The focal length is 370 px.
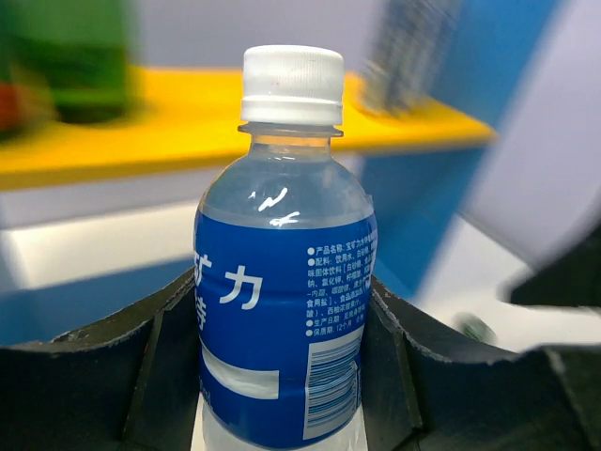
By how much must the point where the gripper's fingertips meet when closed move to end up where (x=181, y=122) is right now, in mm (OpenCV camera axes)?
(-83, -97, 128)

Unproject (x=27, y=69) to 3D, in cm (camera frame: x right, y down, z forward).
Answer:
(-16.6, -9.7, 22.3)

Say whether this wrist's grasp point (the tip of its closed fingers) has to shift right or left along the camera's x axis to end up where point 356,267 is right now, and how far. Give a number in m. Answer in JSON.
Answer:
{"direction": "right", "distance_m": 0.022}

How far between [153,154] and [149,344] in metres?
0.18

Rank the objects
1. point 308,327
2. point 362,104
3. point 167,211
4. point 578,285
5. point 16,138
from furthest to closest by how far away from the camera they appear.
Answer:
point 167,211
point 362,104
point 578,285
point 16,138
point 308,327

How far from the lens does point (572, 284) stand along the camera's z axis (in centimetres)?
24.9

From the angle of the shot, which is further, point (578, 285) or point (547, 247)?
point (547, 247)

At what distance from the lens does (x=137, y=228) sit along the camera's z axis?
1.917ft

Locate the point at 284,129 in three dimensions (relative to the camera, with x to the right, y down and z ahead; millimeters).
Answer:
(-4, -28, 106)

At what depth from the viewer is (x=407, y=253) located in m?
0.54

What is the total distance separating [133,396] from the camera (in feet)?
0.24

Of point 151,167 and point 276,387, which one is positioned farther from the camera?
point 151,167

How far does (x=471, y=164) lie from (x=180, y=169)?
33.5cm

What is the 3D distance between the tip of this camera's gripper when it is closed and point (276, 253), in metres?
0.06

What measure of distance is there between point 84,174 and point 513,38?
0.40 metres

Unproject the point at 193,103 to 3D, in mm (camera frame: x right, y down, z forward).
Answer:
(-90, -106, 313)

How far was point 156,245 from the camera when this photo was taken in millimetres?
558

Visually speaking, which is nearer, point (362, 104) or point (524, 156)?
point (362, 104)

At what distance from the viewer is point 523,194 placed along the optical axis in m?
0.74

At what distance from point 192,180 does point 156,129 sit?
414mm

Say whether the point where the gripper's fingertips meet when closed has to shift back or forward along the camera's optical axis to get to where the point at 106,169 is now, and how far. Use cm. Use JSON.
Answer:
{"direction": "forward", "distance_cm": 7.2}

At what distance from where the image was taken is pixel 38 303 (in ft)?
1.43

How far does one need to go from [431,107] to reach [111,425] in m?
0.43

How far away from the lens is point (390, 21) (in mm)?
318

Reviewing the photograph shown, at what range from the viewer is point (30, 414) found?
5.1 cm

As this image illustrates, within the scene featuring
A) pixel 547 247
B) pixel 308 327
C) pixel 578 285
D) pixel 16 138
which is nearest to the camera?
pixel 308 327
